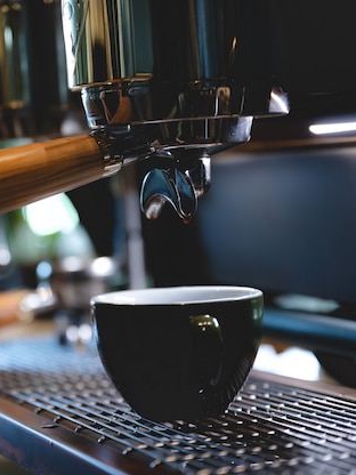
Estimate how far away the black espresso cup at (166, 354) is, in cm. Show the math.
Edges: (95, 340), (261, 340)
Real size ~ 7.5 cm
Apparent size = 261 - 95 = 166 px
Focal length ~ 1480 px
Depth = focal length * real size / apparent size = 1480 * 7.5 / 166 = 66.9 cm
